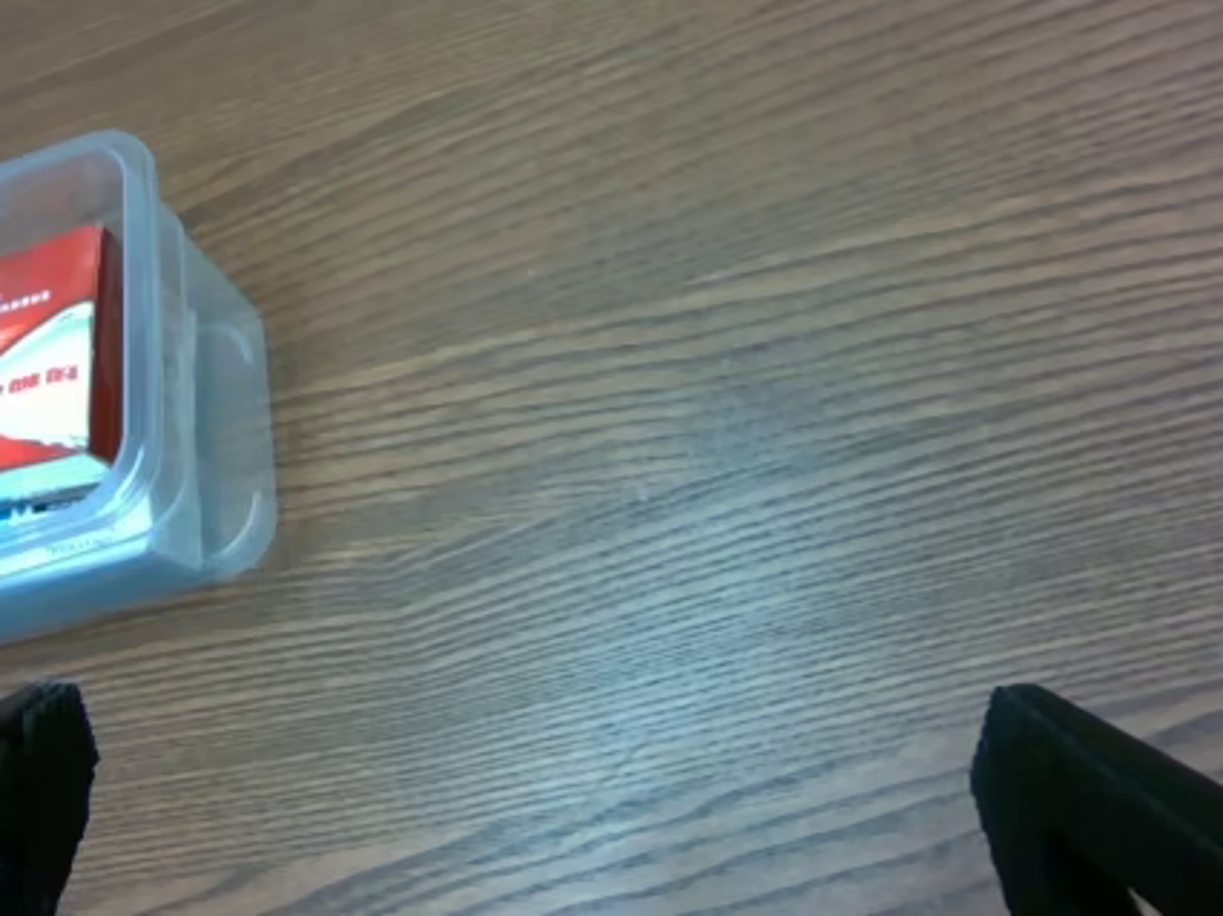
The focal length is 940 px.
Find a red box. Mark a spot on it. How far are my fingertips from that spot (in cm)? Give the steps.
Where the fingertips would meet: pixel (517, 737), depth ≈ 9.5 cm
Red box: pixel (1, 440), depth ≈ 28.6 cm
Ahead = object depth - fingertip depth = 28.6 - 9.5 = 19.1 cm
Right of the fingertips ≈ -16.0 cm
Down from the fingertips ≈ -2.1 cm
Straight-line distance = sqrt(ahead^2 + right^2 + down^2) = sqrt(19.1^2 + (-16.0)^2 + (-2.1)^2) = 25.0 cm
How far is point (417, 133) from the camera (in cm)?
39.5
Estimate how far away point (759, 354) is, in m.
0.32
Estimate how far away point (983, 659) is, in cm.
26.7
